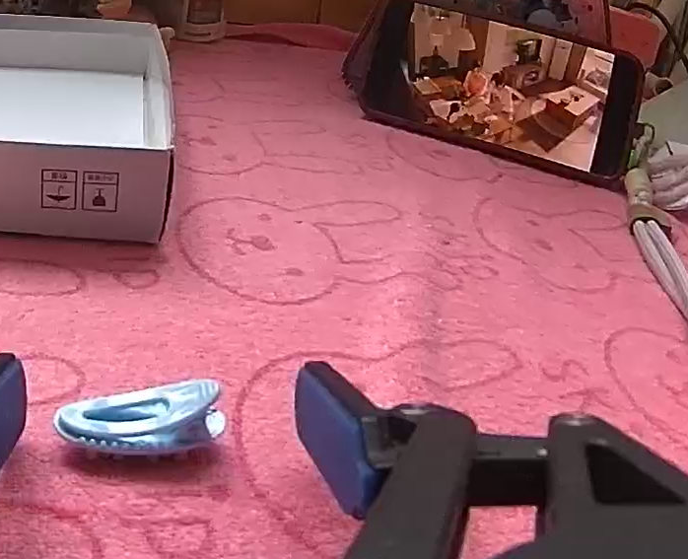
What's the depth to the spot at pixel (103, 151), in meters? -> Around 0.229 m.
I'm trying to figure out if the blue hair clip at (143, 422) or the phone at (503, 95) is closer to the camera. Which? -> The blue hair clip.
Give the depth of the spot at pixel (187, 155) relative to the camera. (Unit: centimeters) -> Around 33.4 cm.
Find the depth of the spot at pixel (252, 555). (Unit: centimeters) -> Around 14.8 cm.
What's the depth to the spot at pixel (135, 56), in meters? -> Around 0.424 m.
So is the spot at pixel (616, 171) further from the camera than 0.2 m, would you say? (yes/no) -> Yes.
